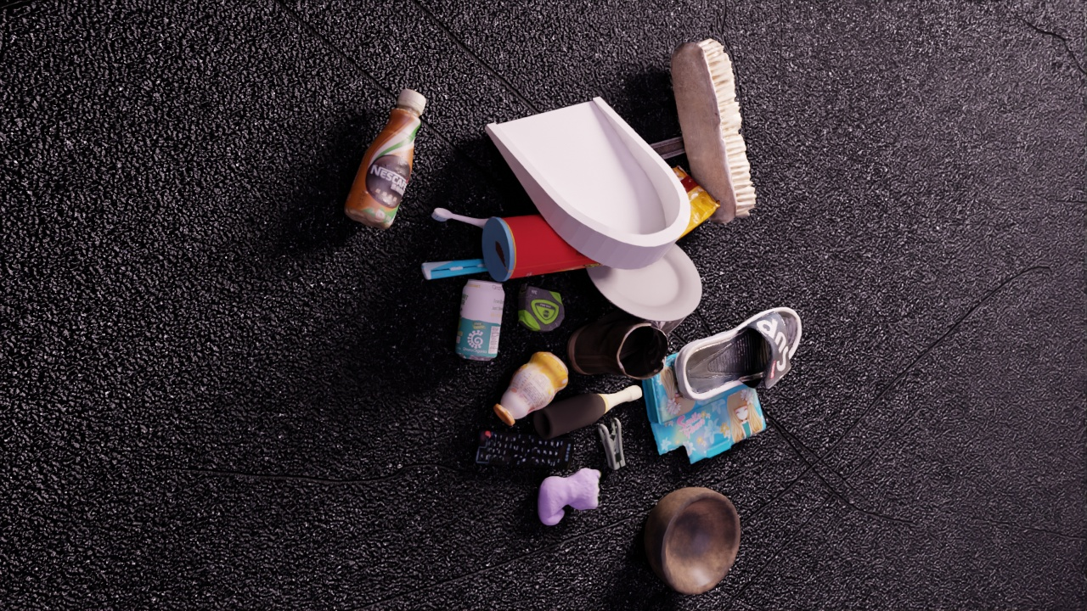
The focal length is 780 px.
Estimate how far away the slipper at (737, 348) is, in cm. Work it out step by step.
Opposite edges: (677, 386), (802, 332)
Real span across the line of sight ≈ 21.1 cm
Apparent span = √((802 − 677)² + (386 − 332)²) = 136 px
Depth = focal length × real span / apparent span = 780 × 21.1 / 136 = 121.0 cm
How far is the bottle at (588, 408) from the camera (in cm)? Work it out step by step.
Opposite edges: (534, 427), (641, 388)
Real span across the line of sight ≈ 16.4 cm
Apparent span = √((641 − 534)² + (427 − 388)²) = 114 px
Depth = focal length × real span / apparent span = 780 × 16.4 / 114 = 112.2 cm
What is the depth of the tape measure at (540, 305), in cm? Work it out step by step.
Opposite edges: (538, 287), (538, 331)
Real span across the line of sight ≈ 6.0 cm
Apparent span = 331 − 287 = 44 px
Depth = focal length × real span / apparent span = 780 × 6.0 / 44 = 106.4 cm
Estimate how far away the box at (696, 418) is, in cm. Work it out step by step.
Opposite edges: (646, 409), (762, 410)
Real span across the line of sight ≈ 18.5 cm
Apparent span = √((762 − 646)² + (410 − 409)²) = 116 px
Depth = focal length × real span / apparent span = 780 × 18.5 / 116 = 124.4 cm
